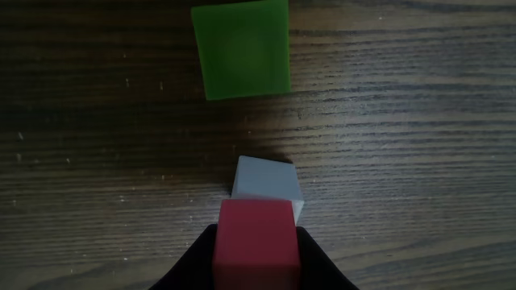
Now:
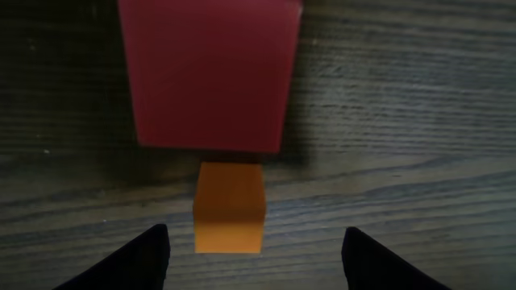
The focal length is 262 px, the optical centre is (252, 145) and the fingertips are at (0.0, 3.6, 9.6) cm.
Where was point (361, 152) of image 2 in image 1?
[357, 242]
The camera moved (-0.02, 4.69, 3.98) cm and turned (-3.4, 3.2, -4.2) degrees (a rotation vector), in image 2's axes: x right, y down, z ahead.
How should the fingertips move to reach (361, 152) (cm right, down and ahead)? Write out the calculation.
Match in image 1: (357, 242)
Lens distortion: small
Corrected for the turn = (357, 242) rotated by (3.4, -3.2, 4.2) degrees = (332, 230)
Disparity in y = 230 - 152 = 78 px
Pixels from centre = 230 - 145 = 85 px
Depth = (focal length * move down - pixels from centre * move ahead) / disparity = (262 * 4.69 - 85 * 3.98) / 78 = (1228.78 - 338.3) / 78 = 890.48 / 78 = 11.4 cm
Right of the camera = (x - centre x) * depth / focal length = (361 - 252) * 11.4 / 262 = 4.7 cm
Down from the camera = (y - centre y) * depth / focal length = (152 - 145) * 11.4 / 262 = 0.3 cm
From the fingertips = (right, down, depth) - fingertips = (4.7, 0.3, 11.4) - (0.0, 3.6, 9.6) = (4.7, -3.3, 1.8) cm
Would closing now pinch that exact spot? no
